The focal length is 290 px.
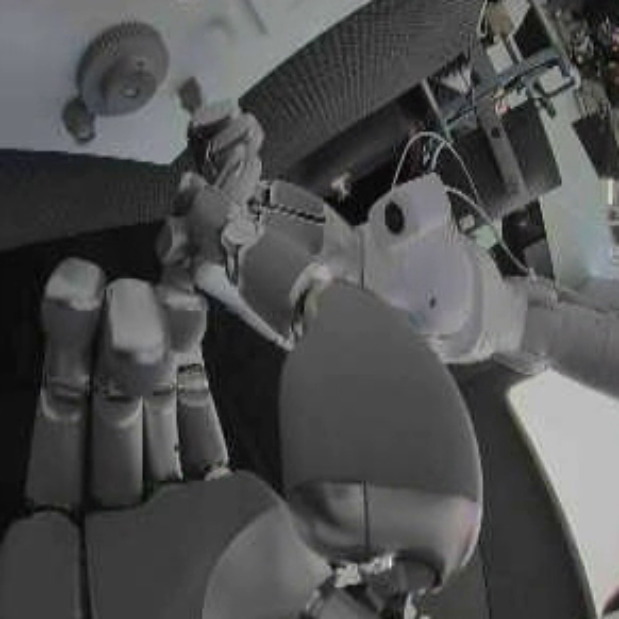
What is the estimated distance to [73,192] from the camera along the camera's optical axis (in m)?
0.206

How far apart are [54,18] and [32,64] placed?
2.7 centimetres

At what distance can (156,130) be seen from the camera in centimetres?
22.4

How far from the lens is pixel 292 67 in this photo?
0.904 ft

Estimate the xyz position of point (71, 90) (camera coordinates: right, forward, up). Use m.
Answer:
(-0.138, 0.115, 0.113)

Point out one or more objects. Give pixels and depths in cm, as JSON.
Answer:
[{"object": "grey gear", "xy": [124, 67], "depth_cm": 11.9}]

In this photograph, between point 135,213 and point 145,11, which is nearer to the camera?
point 145,11

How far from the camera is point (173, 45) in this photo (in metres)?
0.149

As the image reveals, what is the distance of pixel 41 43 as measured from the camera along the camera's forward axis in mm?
75

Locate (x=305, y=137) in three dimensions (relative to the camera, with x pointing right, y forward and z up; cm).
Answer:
(0.2, 54.9, 27.8)

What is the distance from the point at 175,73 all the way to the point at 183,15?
0.163ft

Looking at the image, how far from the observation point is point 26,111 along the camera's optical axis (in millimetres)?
98

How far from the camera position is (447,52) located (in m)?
0.466

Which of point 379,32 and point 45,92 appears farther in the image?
point 379,32

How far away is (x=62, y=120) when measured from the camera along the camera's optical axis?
4.94 inches

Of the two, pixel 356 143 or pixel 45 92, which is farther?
pixel 356 143

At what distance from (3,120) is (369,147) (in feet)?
4.822

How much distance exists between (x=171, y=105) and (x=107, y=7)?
0.388 ft
